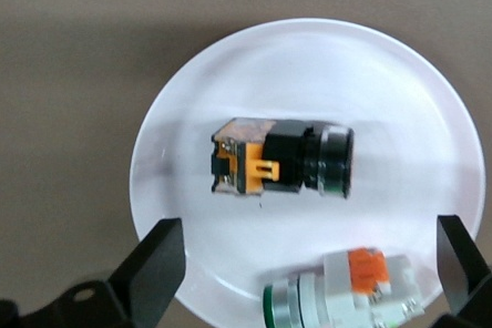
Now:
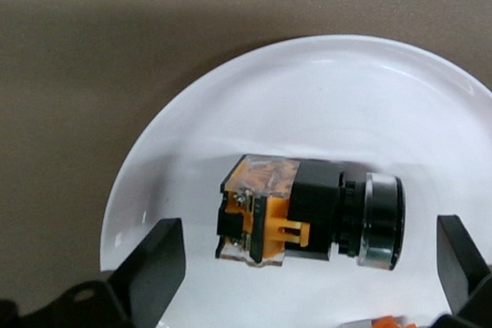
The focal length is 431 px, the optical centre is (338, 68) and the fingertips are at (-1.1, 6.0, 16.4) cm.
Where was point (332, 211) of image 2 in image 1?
[296, 154]
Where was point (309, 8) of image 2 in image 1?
[277, 0]
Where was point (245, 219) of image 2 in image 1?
[231, 162]
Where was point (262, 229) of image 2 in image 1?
[243, 168]
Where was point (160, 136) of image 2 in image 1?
[167, 106]
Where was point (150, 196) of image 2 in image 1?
[164, 153]
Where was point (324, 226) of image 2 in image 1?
[289, 164]
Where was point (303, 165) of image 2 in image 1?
[278, 123]
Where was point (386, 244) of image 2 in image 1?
[337, 177]
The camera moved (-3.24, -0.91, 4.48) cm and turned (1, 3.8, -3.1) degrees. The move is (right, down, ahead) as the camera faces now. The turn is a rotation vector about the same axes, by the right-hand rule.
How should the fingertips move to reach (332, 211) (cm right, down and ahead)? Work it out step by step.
Match in image 1: (296, 154)
Lens distortion: small
Corrected for the turn = (296, 154) rotated by (-1, -3.8, 3.1) degrees = (262, 159)
Shift in x = 262 - 332 = -70 px
Pixels from centre = 262 - 338 = -76 px
Depth = (focal length * move right - pixels from centre * move ahead) / shift = (431 * (-3.24) - (-76) * 4.48) / (-70) = (-1396.44 - (-340.48)) / (-70) = -1055.96 / (-70) = 15.1 cm
Right of the camera = (x - centre x) * depth / focal length = (332 - 338) * 15.1 / 431 = -0.2 cm
Down from the camera = (y - centre y) * depth / focal length = (211 - 68) * 15.1 / 431 = 5.0 cm
From the fingertips = (right, down, depth) - fingertips = (-0.2, 5.0, 15.1) - (-1.1, 6.0, 16.4) = (0.9, -1.0, -1.3) cm
Between the fingers? maybe
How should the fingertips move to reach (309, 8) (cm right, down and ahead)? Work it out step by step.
Match in image 1: (277, 0)
Lens distortion: small
Corrected for the turn = (277, 0) rotated by (-1, -3.8, 3.1) degrees = (251, 3)
Shift in x = 251 - 309 = -58 px
Pixels from centre = 251 - 338 = -87 px
Depth = (focal length * move right - pixels from centre * move ahead) / shift = (431 * (-3.24) - (-87) * 4.48) / (-58) = (-1396.44 - (-389.76)) / (-58) = -1006.68 / (-58) = 17.4 cm
Right of the camera = (x - centre x) * depth / focal length = (309 - 338) * 17.4 / 431 = -1.2 cm
Down from the camera = (y - centre y) * depth / focal length = (8 - 68) * 17.4 / 431 = -2.4 cm
From the fingertips = (right, down, depth) - fingertips = (-1.2, -2.4, 17.4) - (-1.1, 6.0, 16.4) = (-0.1, -8.4, 1.0) cm
Between the fingers? no
